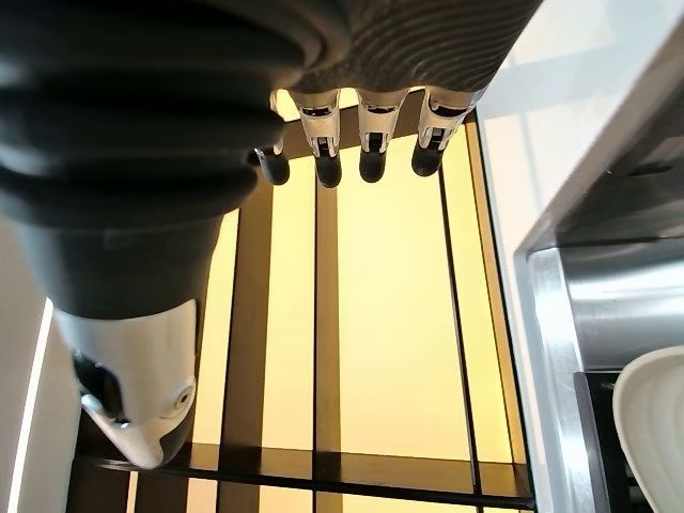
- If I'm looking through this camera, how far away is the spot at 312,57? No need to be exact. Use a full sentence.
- The spot at 312,57 has a depth from the camera of 6 cm.
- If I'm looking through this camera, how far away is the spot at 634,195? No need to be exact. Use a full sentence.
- The spot at 634,195 has a depth from the camera of 16 cm.
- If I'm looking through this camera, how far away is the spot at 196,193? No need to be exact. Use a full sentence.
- The spot at 196,193 has a depth from the camera of 5 cm.
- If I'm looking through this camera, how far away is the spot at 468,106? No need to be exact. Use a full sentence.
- The spot at 468,106 has a depth from the camera of 10 cm.
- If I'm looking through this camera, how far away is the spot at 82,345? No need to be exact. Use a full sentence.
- The spot at 82,345 has a depth from the camera of 5 cm.
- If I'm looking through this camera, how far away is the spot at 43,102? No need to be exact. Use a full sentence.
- The spot at 43,102 has a depth from the camera of 4 cm.
